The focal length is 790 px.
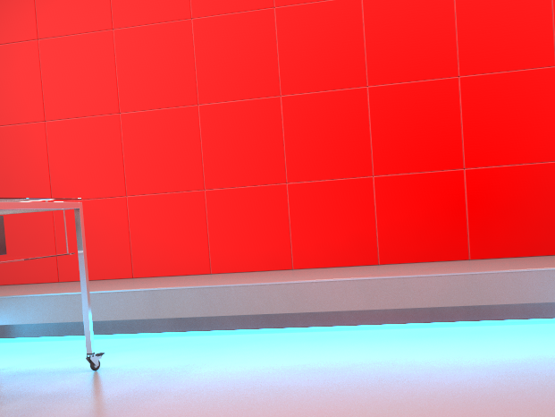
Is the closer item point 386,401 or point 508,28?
point 386,401

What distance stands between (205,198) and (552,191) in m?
1.96

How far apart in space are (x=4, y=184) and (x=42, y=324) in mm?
1148

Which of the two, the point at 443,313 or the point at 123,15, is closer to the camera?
the point at 443,313

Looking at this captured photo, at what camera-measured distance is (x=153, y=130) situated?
478 centimetres

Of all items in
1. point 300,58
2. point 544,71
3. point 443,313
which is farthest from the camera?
point 300,58

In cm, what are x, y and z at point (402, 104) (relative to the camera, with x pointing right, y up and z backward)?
(69, 57, -443)

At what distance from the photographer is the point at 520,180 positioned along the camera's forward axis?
428cm

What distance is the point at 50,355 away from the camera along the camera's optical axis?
143 inches

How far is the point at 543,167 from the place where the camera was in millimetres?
4255

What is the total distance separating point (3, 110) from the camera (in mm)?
5016

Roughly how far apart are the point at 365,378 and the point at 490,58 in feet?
7.67

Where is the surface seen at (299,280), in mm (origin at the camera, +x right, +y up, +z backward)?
(107, -343, -3762)

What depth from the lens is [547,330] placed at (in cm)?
334

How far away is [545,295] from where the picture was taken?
3.49 metres

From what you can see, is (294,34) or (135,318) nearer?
(135,318)

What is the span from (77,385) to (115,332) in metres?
1.33

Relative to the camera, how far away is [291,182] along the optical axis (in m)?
4.58

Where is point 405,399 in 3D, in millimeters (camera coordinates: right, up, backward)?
(377, -562, -2305)

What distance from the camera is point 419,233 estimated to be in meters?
4.41

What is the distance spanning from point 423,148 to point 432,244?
1.76 feet

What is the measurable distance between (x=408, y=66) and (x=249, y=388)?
2.42 m

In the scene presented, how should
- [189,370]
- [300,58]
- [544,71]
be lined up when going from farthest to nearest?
1. [300,58]
2. [544,71]
3. [189,370]
